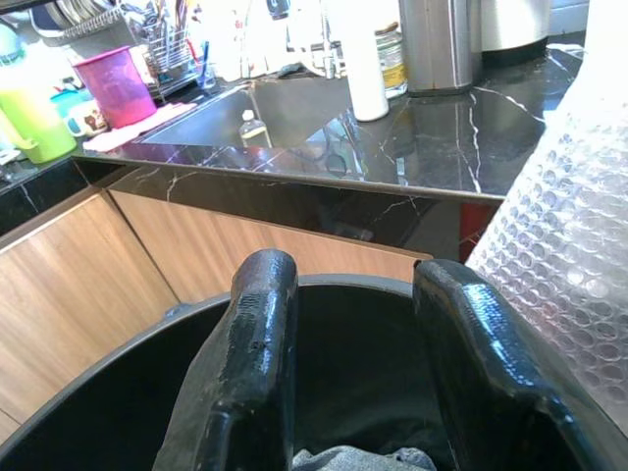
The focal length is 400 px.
Depth-wise, the surface at (430, 54) exceeds the surface at (584, 298) by 43.6 centimeters.
The surface at (533, 350) is at a depth of 6.1 centimeters.
A straight line from the surface at (533, 350) to the surface at (119, 45) would be 139.2 centimeters long.
In camera coordinates, the surface at (119, 45) has a depth of 117.3 centimeters.
The real-world distance between the surface at (606, 362) and the surface at (600, 395) is approximately 1.7 centimeters.
